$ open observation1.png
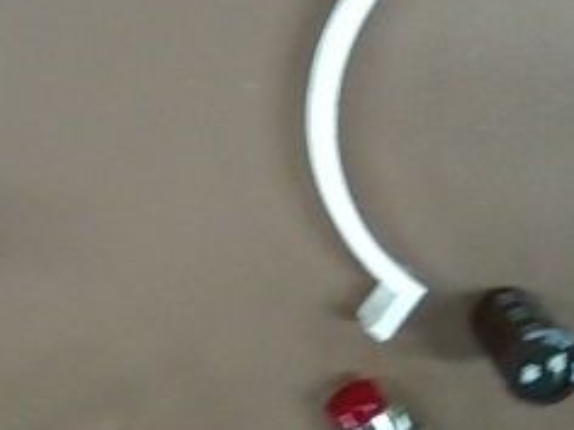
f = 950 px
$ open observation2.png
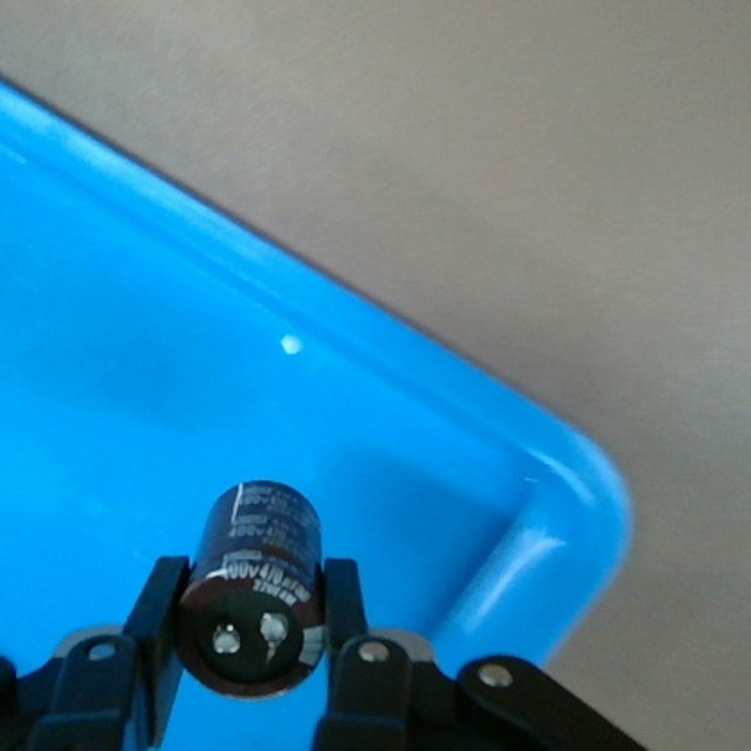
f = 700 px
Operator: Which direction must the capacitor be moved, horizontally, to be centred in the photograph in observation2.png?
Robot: Right
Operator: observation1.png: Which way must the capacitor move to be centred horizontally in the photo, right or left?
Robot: Left
